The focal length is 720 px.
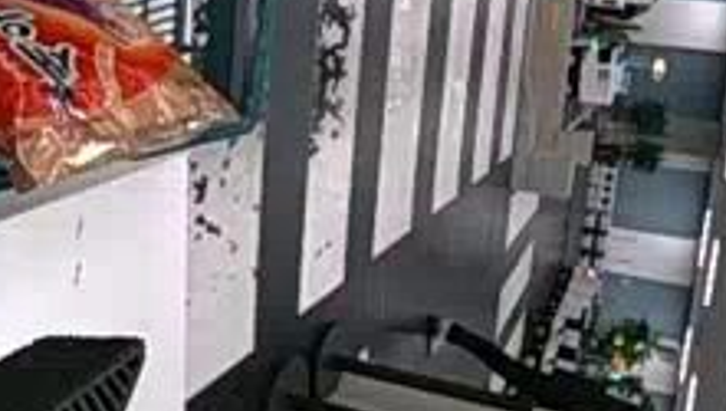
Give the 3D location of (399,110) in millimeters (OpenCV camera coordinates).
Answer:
(180, -466, 3421)

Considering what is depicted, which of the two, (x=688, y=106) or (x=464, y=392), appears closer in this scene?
(x=464, y=392)

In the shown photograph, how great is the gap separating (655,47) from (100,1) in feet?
45.352

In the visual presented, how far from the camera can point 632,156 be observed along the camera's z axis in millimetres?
13015

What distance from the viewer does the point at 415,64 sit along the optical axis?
3545 millimetres

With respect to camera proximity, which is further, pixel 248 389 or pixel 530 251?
pixel 530 251

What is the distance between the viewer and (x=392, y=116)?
3375 millimetres

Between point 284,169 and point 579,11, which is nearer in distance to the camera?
point 284,169

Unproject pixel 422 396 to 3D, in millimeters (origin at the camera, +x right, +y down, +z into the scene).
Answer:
(275, 854, 3313)

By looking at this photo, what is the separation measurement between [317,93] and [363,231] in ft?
2.843

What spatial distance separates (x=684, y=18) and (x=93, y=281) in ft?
45.033

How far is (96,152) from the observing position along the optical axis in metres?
0.313

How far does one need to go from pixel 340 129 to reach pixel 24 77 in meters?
2.566

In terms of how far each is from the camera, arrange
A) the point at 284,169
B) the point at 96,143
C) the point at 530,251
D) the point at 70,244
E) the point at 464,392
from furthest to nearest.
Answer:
the point at 530,251
the point at 464,392
the point at 284,169
the point at 70,244
the point at 96,143

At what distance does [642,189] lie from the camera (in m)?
13.351

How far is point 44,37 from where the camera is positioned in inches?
12.50

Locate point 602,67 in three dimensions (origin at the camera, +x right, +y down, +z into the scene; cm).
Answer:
(300.2, -172.6, 859.1)

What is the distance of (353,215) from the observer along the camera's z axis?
3.125 metres

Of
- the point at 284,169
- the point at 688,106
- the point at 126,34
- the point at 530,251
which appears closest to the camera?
the point at 126,34

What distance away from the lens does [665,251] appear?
13.332m

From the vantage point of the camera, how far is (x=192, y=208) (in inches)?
79.72

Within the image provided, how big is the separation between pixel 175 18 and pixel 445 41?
11.789 ft

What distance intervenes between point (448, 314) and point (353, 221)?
2.111m
